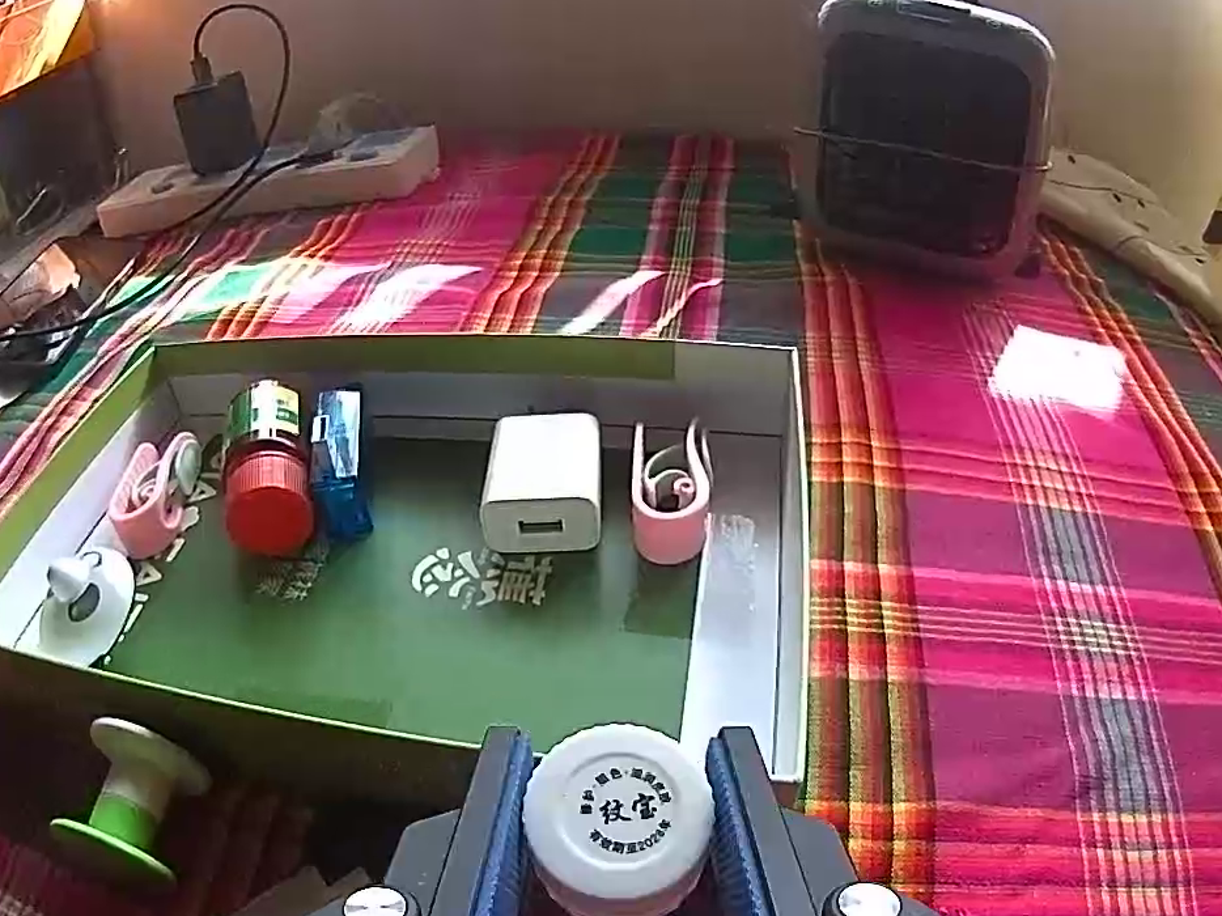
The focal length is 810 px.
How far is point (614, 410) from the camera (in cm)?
26.0
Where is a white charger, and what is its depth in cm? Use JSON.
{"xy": [538, 479], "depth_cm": 22.0}
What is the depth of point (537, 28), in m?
0.468
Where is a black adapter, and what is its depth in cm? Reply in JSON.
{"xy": [219, 130], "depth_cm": 44.7}
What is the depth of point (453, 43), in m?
0.485
